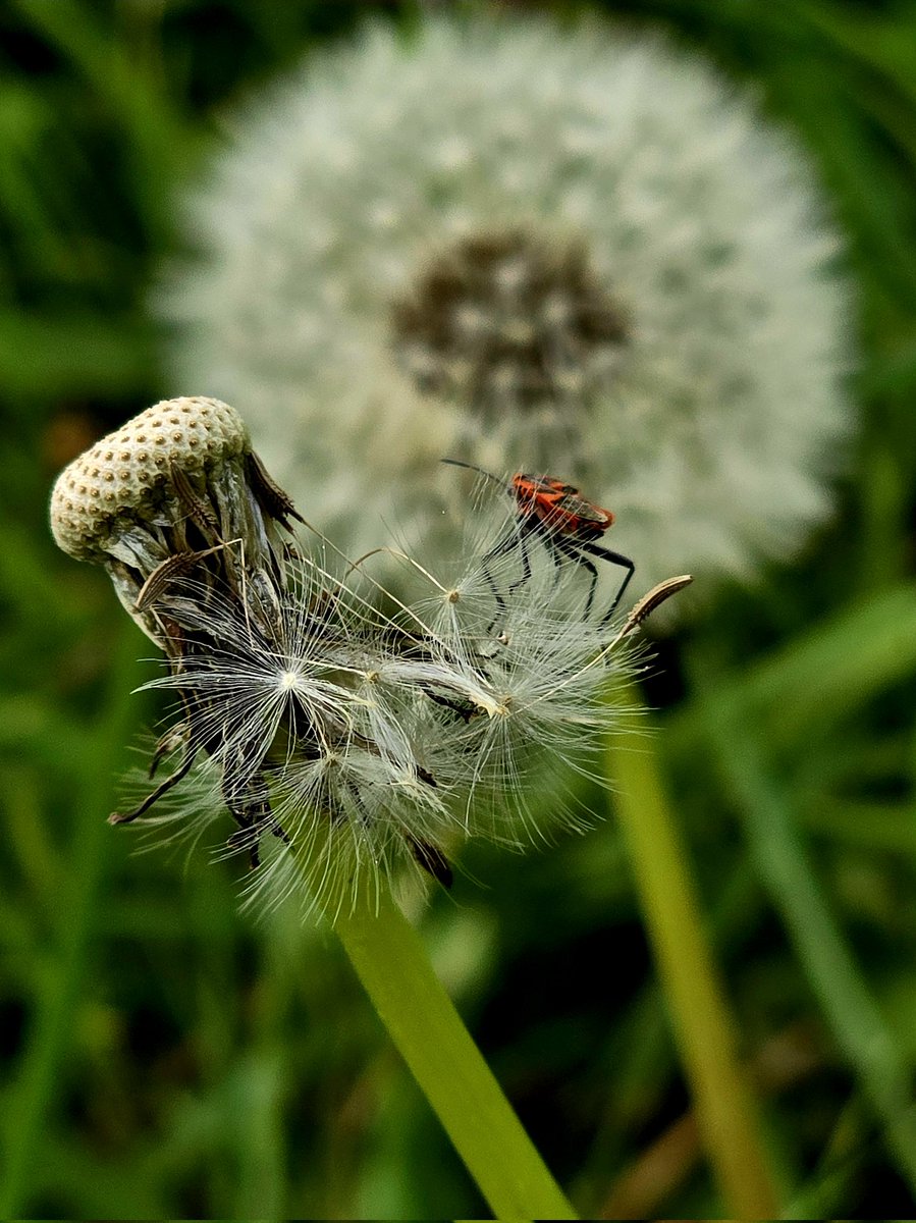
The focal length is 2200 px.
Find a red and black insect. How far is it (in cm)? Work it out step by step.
Location: (555, 530)
Opposite edges: (443, 459), (627, 586)
Span in the image = sqrt((627 - 443)**2 + (586 - 459)**2) = 224 px
Real span ~ 1.2 cm
Depth = focal length * real span / span in the image = 2200 * 1.2 / 224 = 11.8 cm
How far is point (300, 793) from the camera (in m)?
0.103
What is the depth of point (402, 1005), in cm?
10.2
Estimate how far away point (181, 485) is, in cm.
10.6
